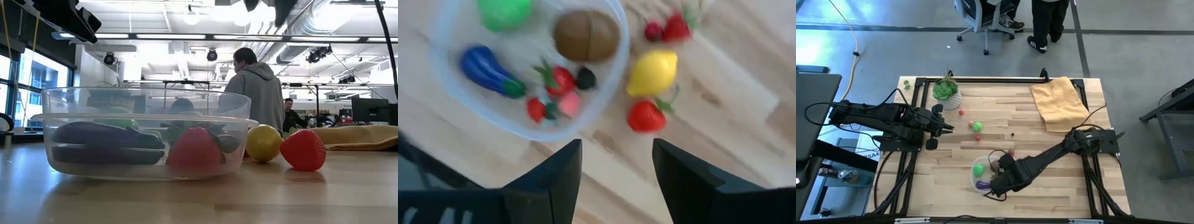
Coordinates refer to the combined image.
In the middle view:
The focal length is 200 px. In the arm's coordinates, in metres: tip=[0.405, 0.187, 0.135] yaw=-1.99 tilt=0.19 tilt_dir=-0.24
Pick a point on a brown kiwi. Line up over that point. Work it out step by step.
Brown kiwi: at (586, 34)
Where the gripper would land: (612, 108)
Error right in the image ~ -0.026 m
Error up in the image ~ 0.076 m
Image right, in the arm's axes = (cos(yaw), sin(yaw)) = (cos(-1.99), sin(-1.99)) = (-0.407, -0.913)
Image up, in the arm's axes = (-sin(yaw), cos(yaw)) = (0.913, -0.407)
Move = error right * image right + error up * image up = -0.026 * (-0.407, -0.913) + 0.076 * (0.913, -0.407) = (0.080, -0.007) m
Target = tip + move = (0.405, 0.187) + (0.080, -0.007) = (0.485, 0.180) m
Length of the move = sqrt(0.080**2 + (-0.007)**2) = 0.080 m
Lined up to begin with (within 0.02 m)? 0.080 >= 0.02, so no
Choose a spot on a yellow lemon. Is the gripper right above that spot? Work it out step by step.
Yellow lemon: at (652, 73)
Where the gripper would land: (612, 108)
Error right in the image ~ 0.039 m
Error up in the image ~ 0.041 m
Image right, in the arm's axes = (cos(yaw), sin(yaw)) = (cos(-1.99), sin(-1.99)) = (-0.407, -0.913)
Image up, in the arm's axes = (-sin(yaw), cos(yaw)) = (0.913, -0.407)
Move = error right * image right + error up * image up = 0.039 * (-0.407, -0.913) + 0.041 * (0.913, -0.407) = (0.022, -0.052) m
Target = tip + move = (0.405, 0.187) + (0.022, -0.052) = (0.427, 0.135) m
Length of the move = sqrt(0.022**2 + (-0.052)**2) = 0.056 m
Lined up (within 0.02 m)? 0.056 >= 0.02, so no
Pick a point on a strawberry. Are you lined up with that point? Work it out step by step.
Strawberry: at (645, 116)
Where the gripper would land: (612, 108)
Error right in the image ~ 0.033 m
Error up in the image ~ -0.004 m
Image right, in the arm's axes = (cos(yaw), sin(yaw)) = (cos(-1.99), sin(-1.99)) = (-0.407, -0.913)
Image up, in the arm's axes = (-sin(yaw), cos(yaw)) = (0.913, -0.407)
Move = error right * image right + error up * image up = 0.033 * (-0.407, -0.913) + (-0.004) * (0.913, -0.407) = (-0.017, -0.029) m
Target = tip + move = (0.405, 0.187) + (-0.017, -0.029) = (0.388, 0.158) m
Length of the move = sqrt((-0.017)**2 + (-0.029)**2) = 0.034 m
Lined up (within 0.02 m)? 0.034 >= 0.02, so no
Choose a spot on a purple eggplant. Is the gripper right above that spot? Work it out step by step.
Purple eggplant: at (485, 70)
Where the gripper would land: (612, 108)
Error right in the image ~ -0.133 m
Error up in the image ~ 0.045 m
Image right, in the arm's axes = (cos(yaw), sin(yaw)) = (cos(-1.99), sin(-1.99)) = (-0.407, -0.913)
Image up, in the arm's axes = (-sin(yaw), cos(yaw)) = (0.913, -0.407)
Move = error right * image right + error up * image up = -0.133 * (-0.407, -0.913) + 0.045 * (0.913, -0.407) = (0.095, 0.103) m
Target = tip + move = (0.405, 0.187) + (0.095, 0.103) = (0.500, 0.290) m
Length of the move = sqrt(0.095**2 + 0.103**2) = 0.140 m
Lined up (within 0.02 m)? 0.140 >= 0.02, so no
